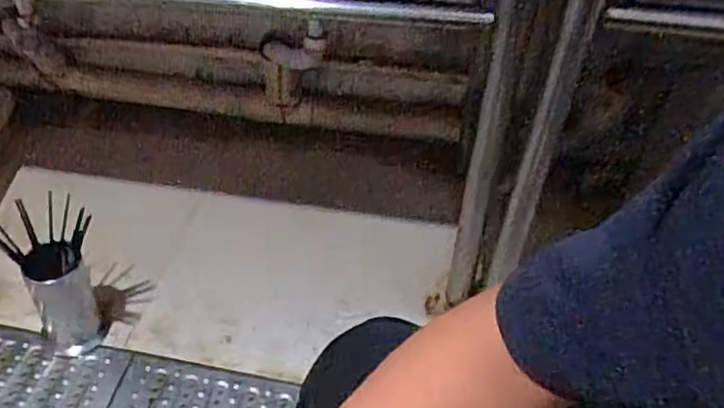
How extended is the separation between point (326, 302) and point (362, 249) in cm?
13.8

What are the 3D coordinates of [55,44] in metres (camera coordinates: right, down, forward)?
(-0.673, -0.350, 1.336)

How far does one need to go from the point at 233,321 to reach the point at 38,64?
30.39 inches

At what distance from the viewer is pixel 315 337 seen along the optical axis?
115.9 centimetres

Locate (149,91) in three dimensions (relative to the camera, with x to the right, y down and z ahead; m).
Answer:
(-0.521, -0.276, 1.526)

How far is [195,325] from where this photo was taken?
113.8cm

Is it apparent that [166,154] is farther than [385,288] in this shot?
Yes

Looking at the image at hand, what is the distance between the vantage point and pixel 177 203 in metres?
1.334

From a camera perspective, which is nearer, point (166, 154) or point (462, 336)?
point (462, 336)

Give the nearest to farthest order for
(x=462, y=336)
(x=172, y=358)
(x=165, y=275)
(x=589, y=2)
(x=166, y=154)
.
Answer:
1. (x=462, y=336)
2. (x=589, y=2)
3. (x=172, y=358)
4. (x=165, y=275)
5. (x=166, y=154)

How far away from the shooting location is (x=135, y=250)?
122.9 cm

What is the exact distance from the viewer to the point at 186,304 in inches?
46.33

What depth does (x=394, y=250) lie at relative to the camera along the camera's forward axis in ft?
4.258

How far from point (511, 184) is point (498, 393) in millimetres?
626

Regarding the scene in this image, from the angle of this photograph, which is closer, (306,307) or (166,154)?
(306,307)

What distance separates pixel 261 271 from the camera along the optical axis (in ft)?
4.153

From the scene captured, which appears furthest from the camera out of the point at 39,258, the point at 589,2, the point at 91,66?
the point at 91,66

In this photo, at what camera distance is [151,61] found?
1444 mm

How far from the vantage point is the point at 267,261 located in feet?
4.231

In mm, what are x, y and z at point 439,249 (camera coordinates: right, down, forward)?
(142, 87, 1284)

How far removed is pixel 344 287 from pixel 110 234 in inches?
18.64

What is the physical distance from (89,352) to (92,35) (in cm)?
68.2

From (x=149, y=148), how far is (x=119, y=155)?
0.300 feet
